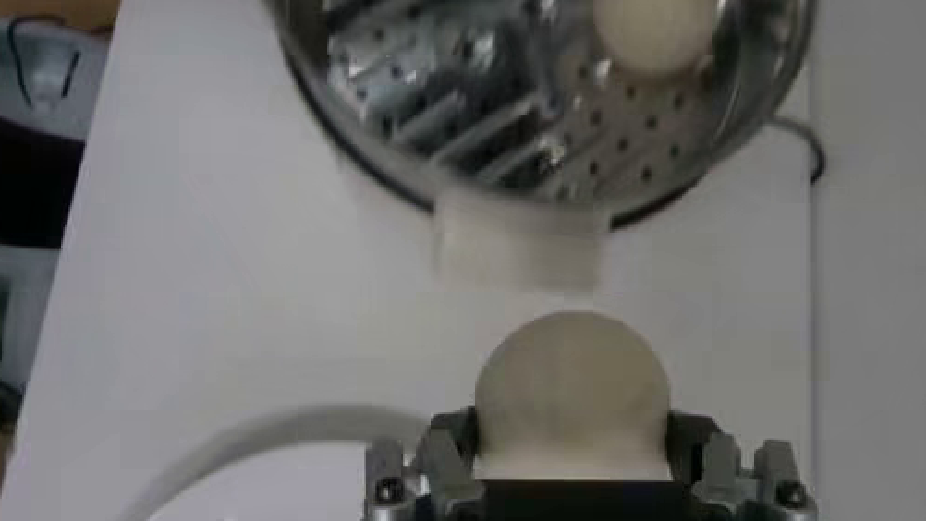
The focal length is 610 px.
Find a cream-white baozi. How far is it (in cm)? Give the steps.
Location: (570, 390)
Edges: (475, 395), (670, 395)
Span in pixels = 670 − 475 = 195 px
Real span ≈ 7.3 cm
Depth = focal length × real span / span in pixels = 610 × 7.3 / 195 = 22.8 cm
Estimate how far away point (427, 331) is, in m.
0.472
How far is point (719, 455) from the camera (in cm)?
17.4
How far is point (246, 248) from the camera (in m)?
0.459
